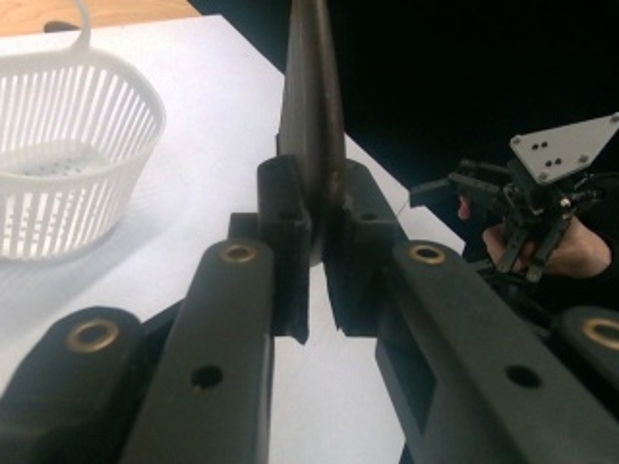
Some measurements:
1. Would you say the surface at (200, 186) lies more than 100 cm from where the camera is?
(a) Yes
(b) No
b
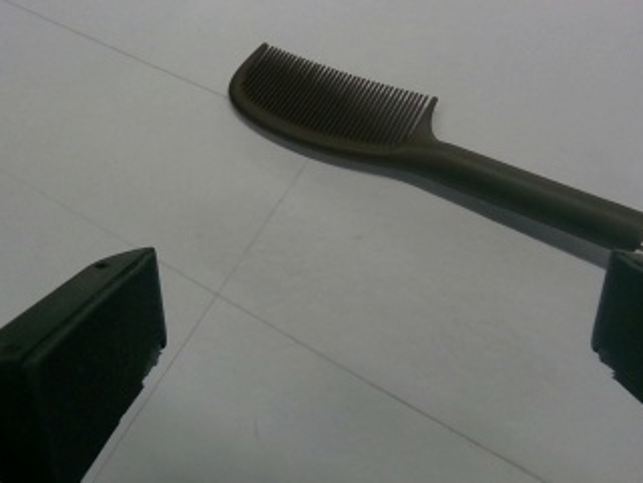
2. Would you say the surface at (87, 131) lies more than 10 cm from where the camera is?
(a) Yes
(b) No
a
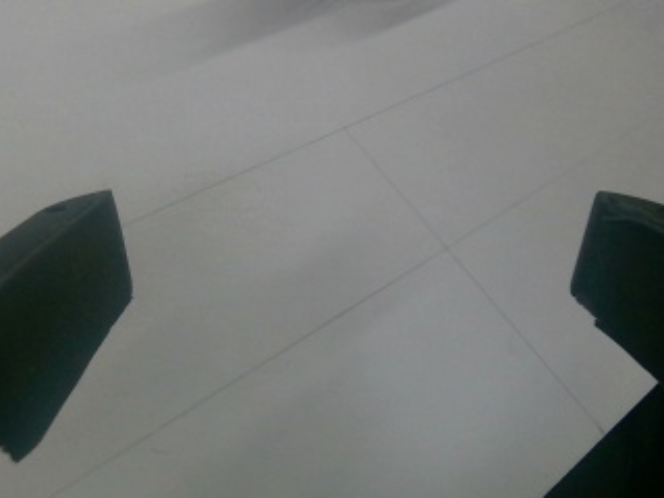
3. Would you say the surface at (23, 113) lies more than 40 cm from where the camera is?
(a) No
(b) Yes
a
